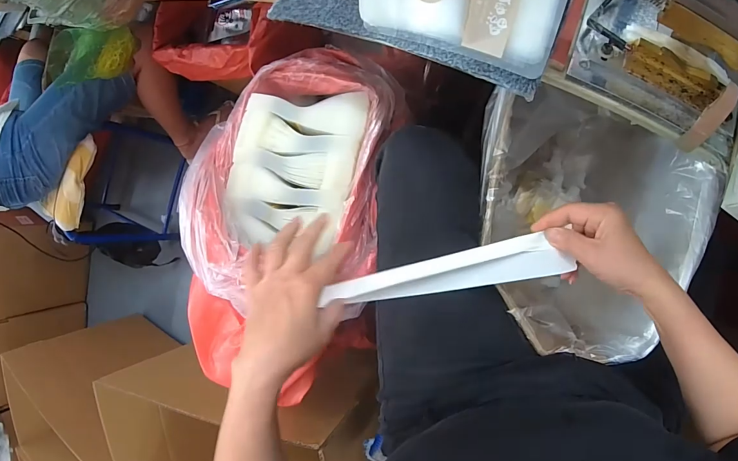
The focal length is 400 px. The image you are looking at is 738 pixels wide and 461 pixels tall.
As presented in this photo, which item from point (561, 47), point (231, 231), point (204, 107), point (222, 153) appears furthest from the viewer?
point (204, 107)

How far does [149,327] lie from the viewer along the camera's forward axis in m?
1.313

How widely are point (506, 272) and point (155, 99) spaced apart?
3.079ft

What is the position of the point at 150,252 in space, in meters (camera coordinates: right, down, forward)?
(-0.717, 0.060, 1.160)

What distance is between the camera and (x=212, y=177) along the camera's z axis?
51.1cm

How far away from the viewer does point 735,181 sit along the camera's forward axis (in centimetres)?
24.2

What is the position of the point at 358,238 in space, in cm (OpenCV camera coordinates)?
(-1.4, 1.1, 53.3)

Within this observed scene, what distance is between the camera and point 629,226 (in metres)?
0.295

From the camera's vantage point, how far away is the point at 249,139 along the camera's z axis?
0.521 metres

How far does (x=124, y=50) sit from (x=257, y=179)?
399 millimetres

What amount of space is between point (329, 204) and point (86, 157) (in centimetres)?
72.1

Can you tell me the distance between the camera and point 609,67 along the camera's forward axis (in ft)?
0.984

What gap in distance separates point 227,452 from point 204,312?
26.2 cm

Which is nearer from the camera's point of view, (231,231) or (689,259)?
(689,259)

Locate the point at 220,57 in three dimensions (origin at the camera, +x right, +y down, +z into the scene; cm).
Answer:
(-30.2, -34.8, 70.4)

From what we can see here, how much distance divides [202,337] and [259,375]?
277 mm

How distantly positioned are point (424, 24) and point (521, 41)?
0.092m

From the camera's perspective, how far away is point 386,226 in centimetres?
43.4

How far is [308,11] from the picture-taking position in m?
0.380

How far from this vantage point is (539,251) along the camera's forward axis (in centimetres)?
35.3

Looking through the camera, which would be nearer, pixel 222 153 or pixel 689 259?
pixel 689 259

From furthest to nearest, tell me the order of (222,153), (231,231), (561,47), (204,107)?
1. (204,107)
2. (222,153)
3. (231,231)
4. (561,47)

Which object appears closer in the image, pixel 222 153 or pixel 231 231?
pixel 231 231
